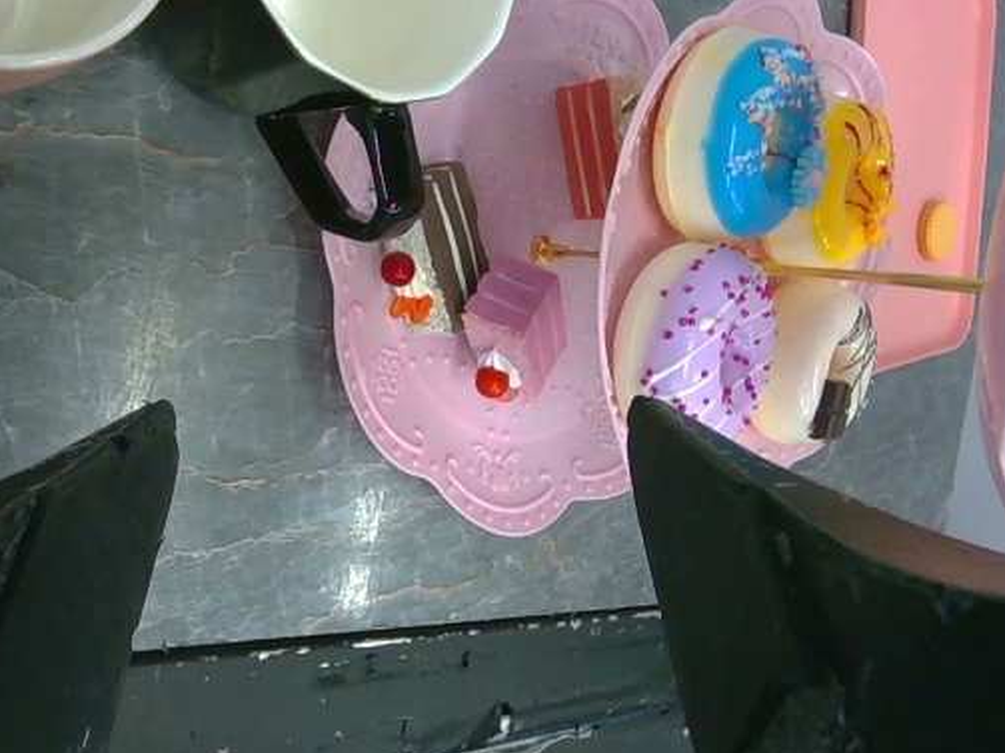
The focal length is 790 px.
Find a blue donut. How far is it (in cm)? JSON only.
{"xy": [764, 154], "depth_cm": 23.9}
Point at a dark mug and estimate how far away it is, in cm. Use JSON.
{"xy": [382, 124], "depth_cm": 20.8}
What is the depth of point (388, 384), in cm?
32.7
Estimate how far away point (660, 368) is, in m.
0.232
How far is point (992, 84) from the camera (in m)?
0.680
